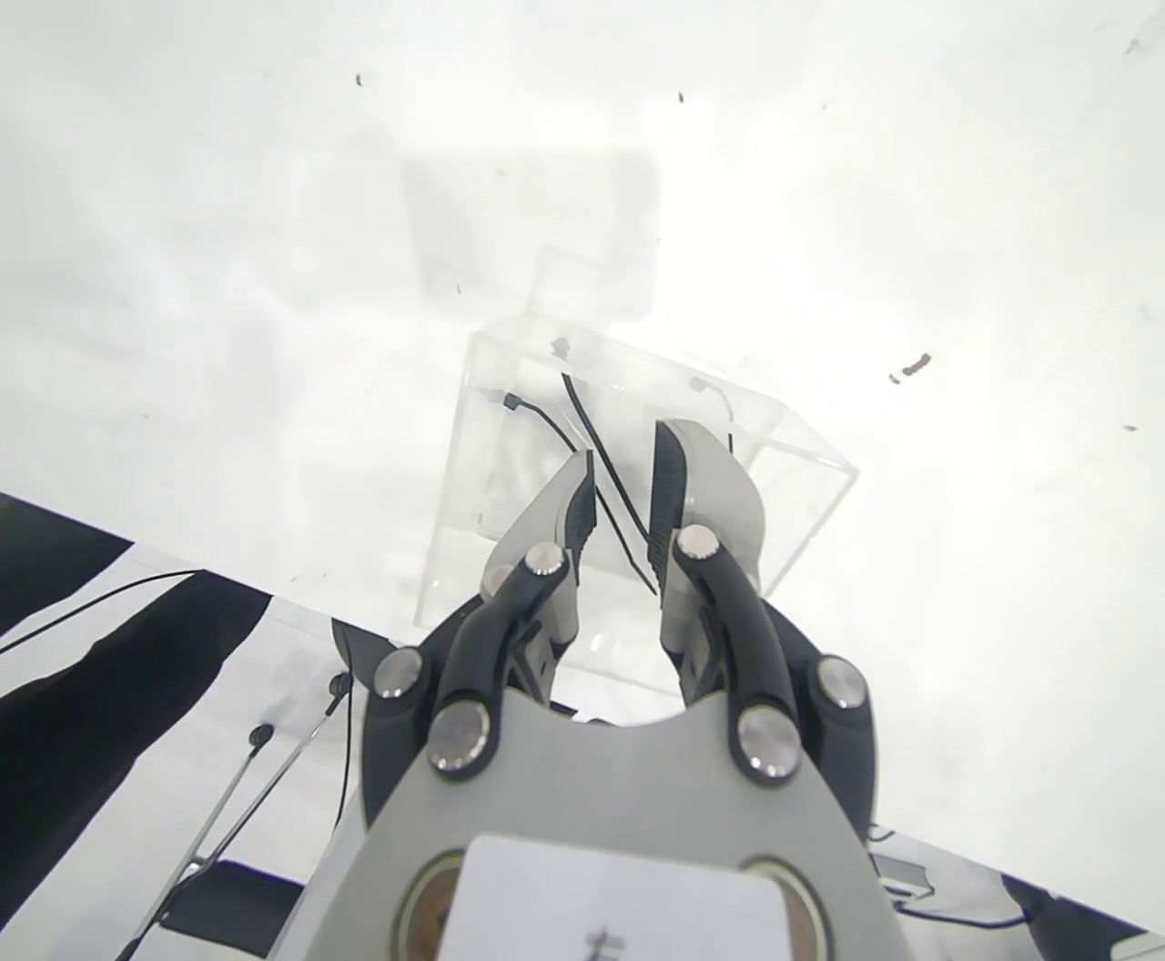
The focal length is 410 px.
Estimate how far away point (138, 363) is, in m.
0.13
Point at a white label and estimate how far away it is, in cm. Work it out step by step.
Location: (528, 899)
Opposite edges: (454, 897), (783, 897)
Size in the image = 783 - 454 = 329 px
Physical size ≈ 3.7 cm
Distance from the camera = focal length * physical size / size in the image = 410 * 3.7 / 329 = 4.6 cm
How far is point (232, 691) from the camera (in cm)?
113.6
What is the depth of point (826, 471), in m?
0.14
